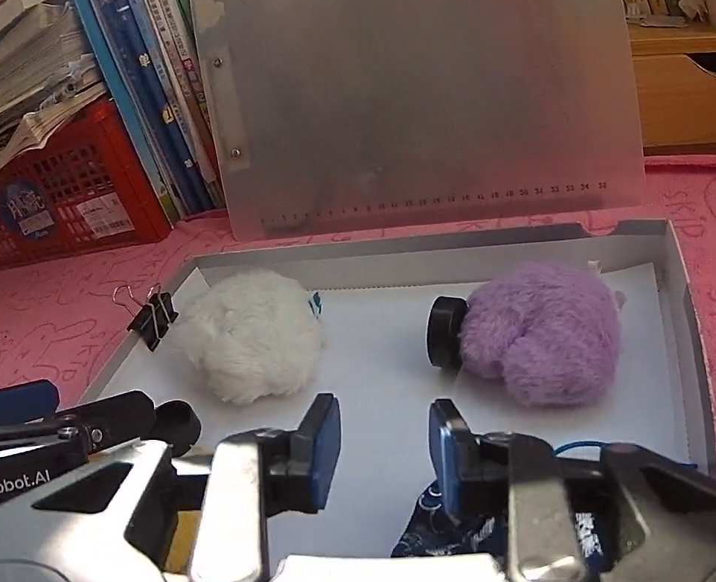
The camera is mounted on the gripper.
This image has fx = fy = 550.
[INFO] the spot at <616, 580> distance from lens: 2.0in.
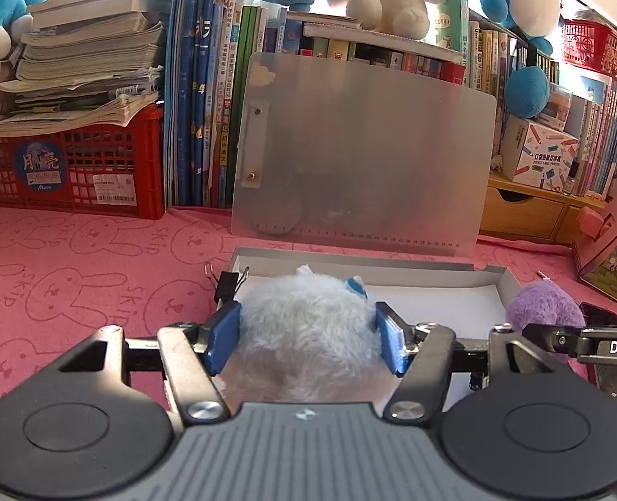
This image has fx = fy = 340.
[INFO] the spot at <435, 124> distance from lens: 14.9in.
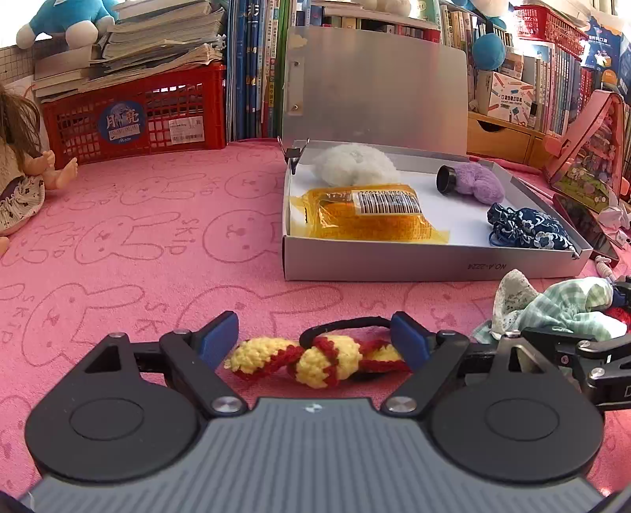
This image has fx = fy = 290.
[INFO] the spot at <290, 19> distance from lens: 14.7in.
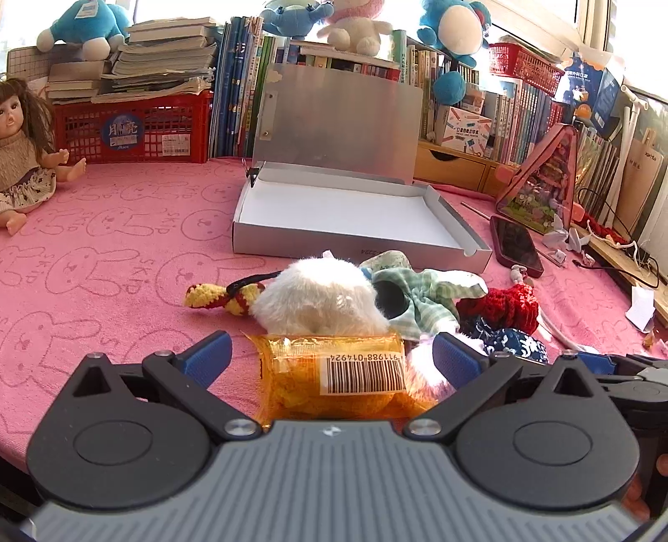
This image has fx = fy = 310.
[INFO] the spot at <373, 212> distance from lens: 17.7in.
